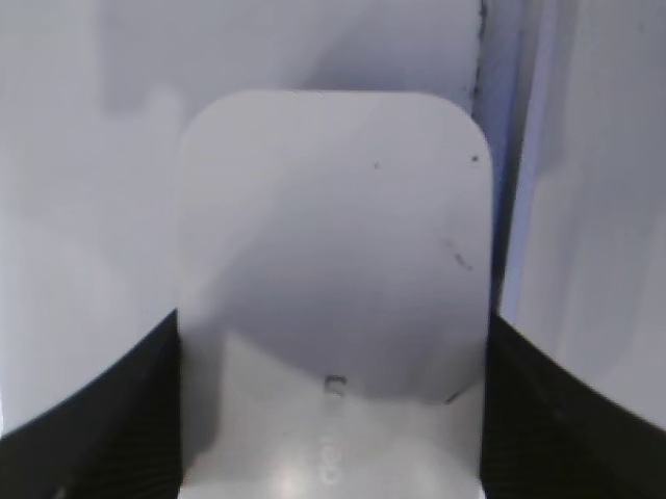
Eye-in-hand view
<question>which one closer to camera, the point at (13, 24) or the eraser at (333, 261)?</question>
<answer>The eraser at (333, 261).</answer>
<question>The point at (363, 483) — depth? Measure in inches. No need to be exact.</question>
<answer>4 inches.</answer>
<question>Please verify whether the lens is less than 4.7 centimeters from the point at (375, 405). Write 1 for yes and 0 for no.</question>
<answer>0</answer>
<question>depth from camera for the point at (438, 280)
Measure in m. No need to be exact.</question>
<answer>0.10 meters.</answer>
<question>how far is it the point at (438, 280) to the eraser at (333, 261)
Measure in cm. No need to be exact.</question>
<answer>2 centimeters.</answer>
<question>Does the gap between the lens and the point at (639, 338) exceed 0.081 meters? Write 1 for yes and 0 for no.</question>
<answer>1</answer>
